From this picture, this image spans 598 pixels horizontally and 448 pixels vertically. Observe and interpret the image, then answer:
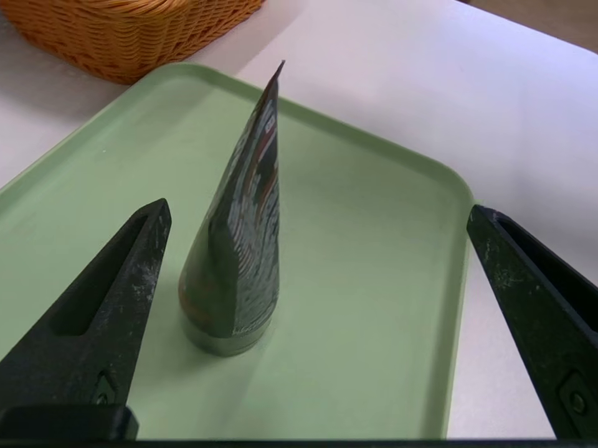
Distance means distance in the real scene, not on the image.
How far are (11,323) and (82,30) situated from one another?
7.69 inches

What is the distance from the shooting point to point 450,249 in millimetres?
281

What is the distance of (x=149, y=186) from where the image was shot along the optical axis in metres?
0.260

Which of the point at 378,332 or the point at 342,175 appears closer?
the point at 378,332

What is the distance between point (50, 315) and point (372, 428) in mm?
171

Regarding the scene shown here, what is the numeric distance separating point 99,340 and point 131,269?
0.80 inches

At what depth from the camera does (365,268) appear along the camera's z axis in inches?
10.08

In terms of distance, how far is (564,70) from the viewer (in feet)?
1.652

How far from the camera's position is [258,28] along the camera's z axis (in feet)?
1.364

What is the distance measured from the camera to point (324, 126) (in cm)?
32.8

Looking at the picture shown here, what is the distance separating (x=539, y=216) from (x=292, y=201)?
0.663ft

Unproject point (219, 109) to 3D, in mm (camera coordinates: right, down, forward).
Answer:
(-64, -92, 321)

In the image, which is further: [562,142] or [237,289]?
[562,142]

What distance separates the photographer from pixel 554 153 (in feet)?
1.257

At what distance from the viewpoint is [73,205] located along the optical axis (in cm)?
23.8

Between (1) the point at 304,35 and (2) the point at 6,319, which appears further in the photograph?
(1) the point at 304,35

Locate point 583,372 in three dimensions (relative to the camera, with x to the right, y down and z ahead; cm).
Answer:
(5.4, 2.8, 7.6)
